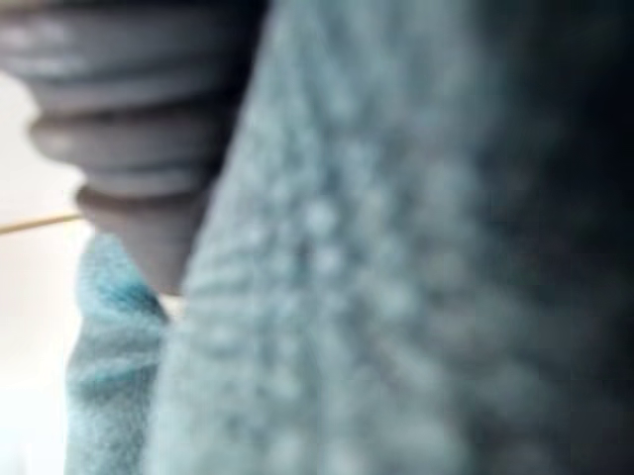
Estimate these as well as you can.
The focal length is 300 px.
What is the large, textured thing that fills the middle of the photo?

It looks like a piece of woven fabric, seen from very close up.

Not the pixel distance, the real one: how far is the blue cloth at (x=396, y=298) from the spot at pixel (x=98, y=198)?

6.7 centimeters.

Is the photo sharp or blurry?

It is blurry, especially in the parts closest to the camera.

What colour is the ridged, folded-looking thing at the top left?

Dark grey

